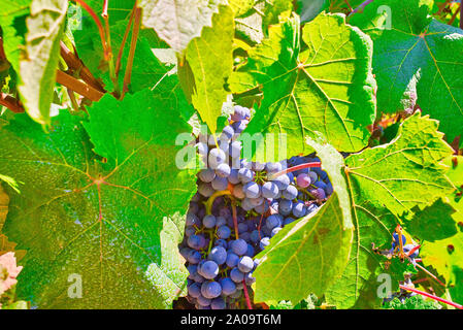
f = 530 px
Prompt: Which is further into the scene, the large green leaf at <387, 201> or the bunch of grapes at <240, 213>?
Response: The bunch of grapes.

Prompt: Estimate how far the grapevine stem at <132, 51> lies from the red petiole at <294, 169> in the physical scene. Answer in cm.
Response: 16.4 cm.

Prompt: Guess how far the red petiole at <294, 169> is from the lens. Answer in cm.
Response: 44.6 cm.

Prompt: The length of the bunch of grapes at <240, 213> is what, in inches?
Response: 7.1 in.

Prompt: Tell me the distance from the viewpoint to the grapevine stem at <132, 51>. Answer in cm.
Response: 40.0 cm.

